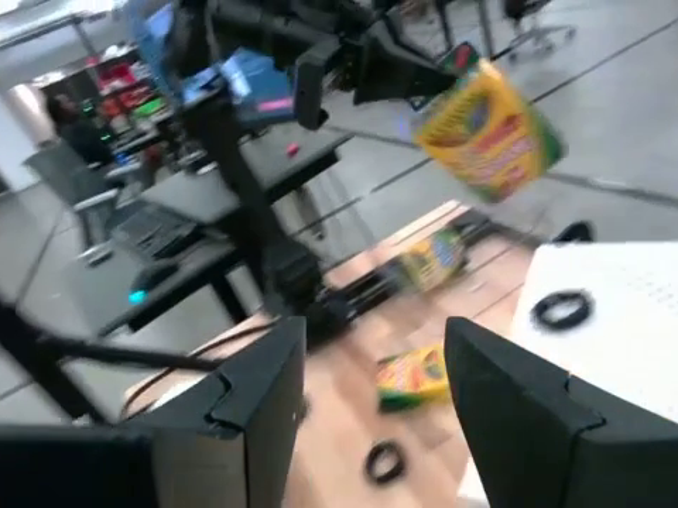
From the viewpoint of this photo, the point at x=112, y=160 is 355 cm away.
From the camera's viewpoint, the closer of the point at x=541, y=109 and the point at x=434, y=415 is the point at x=434, y=415.
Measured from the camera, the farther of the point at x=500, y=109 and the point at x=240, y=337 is the point at x=240, y=337.
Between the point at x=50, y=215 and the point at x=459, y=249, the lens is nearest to the point at x=459, y=249.
